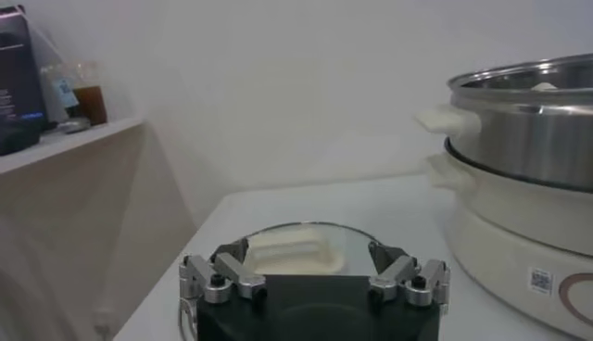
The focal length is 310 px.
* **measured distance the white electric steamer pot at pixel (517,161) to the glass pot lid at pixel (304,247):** 0.235 m
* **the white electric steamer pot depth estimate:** 0.251 m
